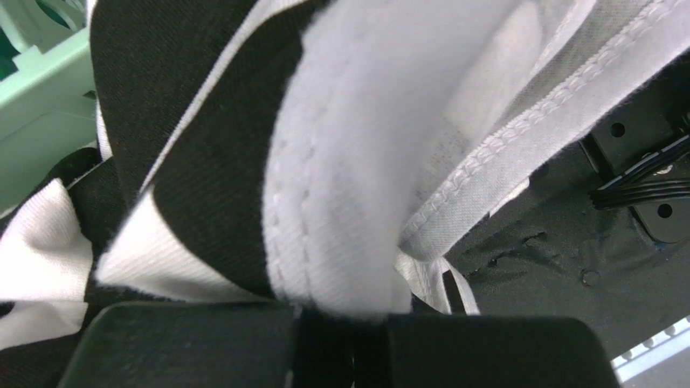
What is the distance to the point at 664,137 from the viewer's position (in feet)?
0.496

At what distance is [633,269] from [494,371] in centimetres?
17.6

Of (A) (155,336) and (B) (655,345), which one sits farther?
(B) (655,345)

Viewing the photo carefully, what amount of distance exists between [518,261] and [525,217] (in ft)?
0.067

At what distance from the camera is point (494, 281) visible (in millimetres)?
162

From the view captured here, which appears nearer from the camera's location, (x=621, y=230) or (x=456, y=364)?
(x=456, y=364)

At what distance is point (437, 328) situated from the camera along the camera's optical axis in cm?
3.3

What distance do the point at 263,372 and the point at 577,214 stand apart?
17.2 centimetres

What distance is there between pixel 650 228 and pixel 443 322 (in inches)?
6.81

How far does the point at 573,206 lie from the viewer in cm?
16.0

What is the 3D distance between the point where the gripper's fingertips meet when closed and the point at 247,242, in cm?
10.0

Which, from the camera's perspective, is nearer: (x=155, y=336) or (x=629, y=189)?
(x=155, y=336)

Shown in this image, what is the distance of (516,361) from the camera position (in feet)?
0.101

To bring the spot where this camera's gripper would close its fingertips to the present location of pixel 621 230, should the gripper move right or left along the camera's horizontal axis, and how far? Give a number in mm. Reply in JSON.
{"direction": "right", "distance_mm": 126}

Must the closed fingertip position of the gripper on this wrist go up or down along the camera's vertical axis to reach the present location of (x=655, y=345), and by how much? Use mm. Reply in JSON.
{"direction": "down", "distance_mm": 50}

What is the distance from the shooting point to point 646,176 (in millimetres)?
151

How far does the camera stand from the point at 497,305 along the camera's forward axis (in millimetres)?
162

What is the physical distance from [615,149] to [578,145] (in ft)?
0.047

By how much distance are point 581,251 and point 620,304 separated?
0.030m

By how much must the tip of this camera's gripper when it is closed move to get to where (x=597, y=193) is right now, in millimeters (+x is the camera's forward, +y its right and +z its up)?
(7, 112, 21)

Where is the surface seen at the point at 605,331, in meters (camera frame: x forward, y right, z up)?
(0.160, 0.118, -0.062)

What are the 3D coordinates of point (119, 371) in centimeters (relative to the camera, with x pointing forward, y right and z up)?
(3.0, -2.0, -1.5)

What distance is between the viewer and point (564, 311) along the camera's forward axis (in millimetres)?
161

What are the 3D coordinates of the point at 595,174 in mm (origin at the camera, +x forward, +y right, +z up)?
(159, 113, 10)

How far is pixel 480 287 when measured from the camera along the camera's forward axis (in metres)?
0.162
